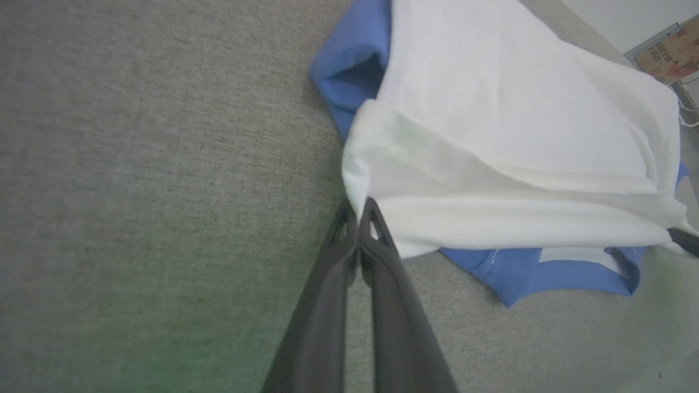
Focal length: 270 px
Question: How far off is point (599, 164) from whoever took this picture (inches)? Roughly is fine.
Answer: ~8 in

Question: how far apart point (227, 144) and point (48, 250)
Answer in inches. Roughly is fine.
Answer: ~3 in

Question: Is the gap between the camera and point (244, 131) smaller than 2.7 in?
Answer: nope

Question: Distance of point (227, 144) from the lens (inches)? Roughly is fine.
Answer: ~4 in

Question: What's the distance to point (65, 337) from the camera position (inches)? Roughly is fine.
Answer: ~3 in

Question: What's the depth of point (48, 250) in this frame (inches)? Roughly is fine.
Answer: ~3 in

